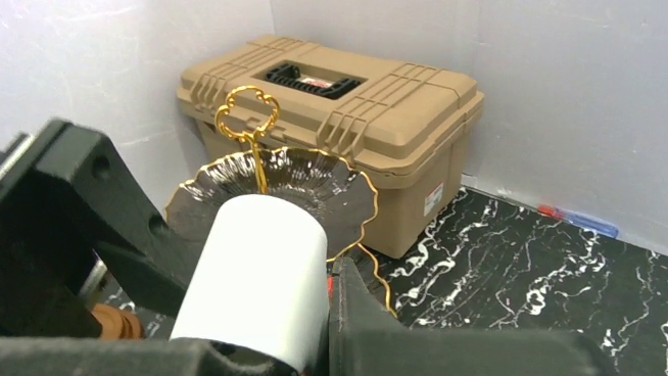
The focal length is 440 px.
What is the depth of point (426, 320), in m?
0.573
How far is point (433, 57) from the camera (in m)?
0.724
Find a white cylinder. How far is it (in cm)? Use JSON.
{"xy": [254, 307], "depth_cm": 8.5}
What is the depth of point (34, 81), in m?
0.572
